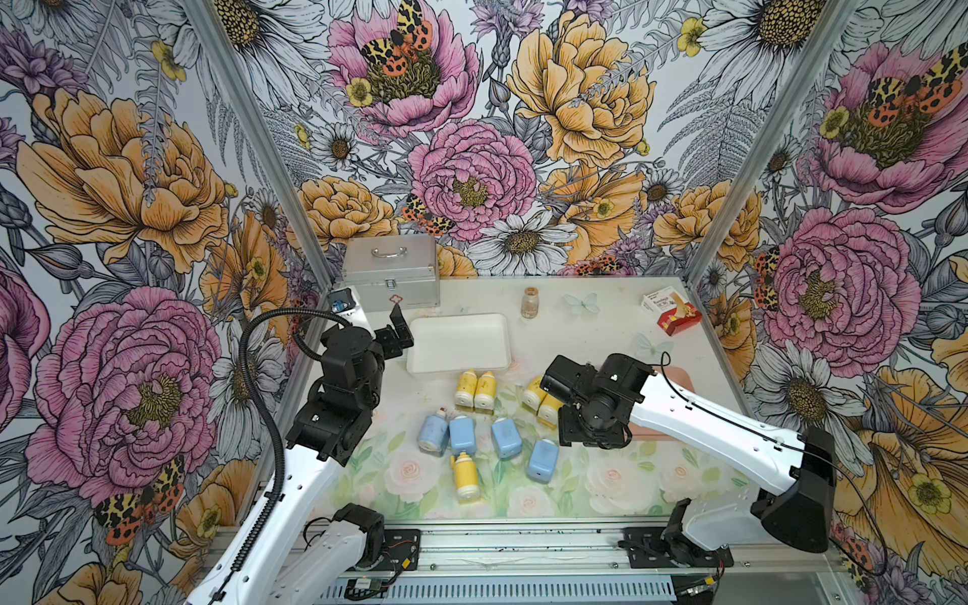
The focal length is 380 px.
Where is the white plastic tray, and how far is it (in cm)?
(479, 343), 111.5 cm
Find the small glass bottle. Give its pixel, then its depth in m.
(530, 303), 1.131 m
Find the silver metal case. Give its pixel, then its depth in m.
(386, 273), 1.073 m
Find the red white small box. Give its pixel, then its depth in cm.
(674, 315), 109.1 cm
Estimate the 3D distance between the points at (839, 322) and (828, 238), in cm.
17.0
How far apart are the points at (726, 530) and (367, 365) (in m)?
0.575
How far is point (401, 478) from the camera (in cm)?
84.8
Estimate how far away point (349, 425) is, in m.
0.499
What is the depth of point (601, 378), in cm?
52.1
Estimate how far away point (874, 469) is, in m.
0.682
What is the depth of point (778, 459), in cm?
42.2
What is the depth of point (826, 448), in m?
0.423
